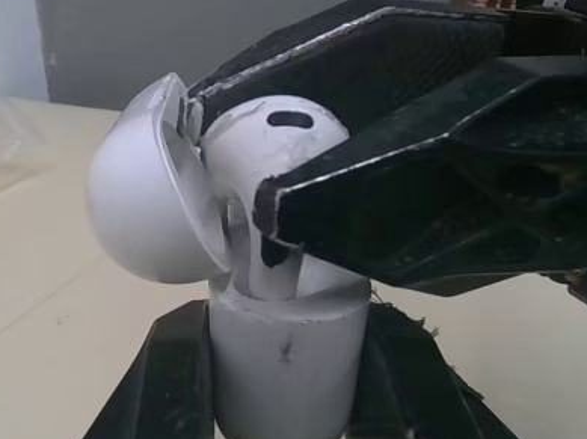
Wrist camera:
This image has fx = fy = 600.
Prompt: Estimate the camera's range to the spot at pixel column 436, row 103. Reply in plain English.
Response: The estimated depth of the spot at pixel column 436, row 103 from the camera is 71mm.

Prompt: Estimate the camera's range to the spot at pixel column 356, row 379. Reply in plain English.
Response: The estimated depth of the spot at pixel column 356, row 379 from the camera is 76mm.

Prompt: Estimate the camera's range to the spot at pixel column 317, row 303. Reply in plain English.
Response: The estimated depth of the spot at pixel column 317, row 303 from the camera is 70mm.

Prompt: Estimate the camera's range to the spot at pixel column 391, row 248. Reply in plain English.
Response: The estimated depth of the spot at pixel column 391, row 248 from the camera is 71mm.

